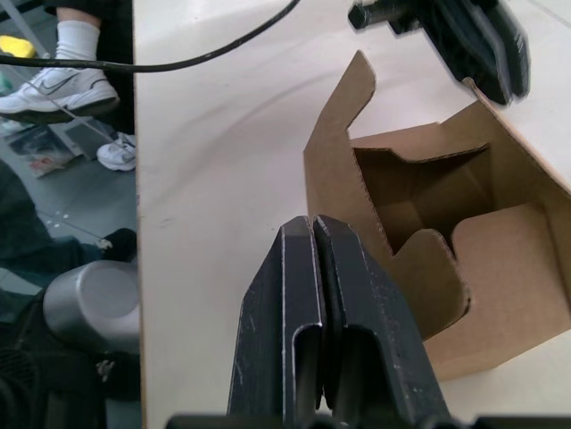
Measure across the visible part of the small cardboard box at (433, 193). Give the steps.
Physical size ≈ 10.3 cm
Endpoints: (342, 78), (548, 339)
Size in the image = √((548 - 342)² + (339 - 78)²) = 333 px
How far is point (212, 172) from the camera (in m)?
0.245
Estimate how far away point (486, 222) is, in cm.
10.9
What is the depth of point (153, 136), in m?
0.273
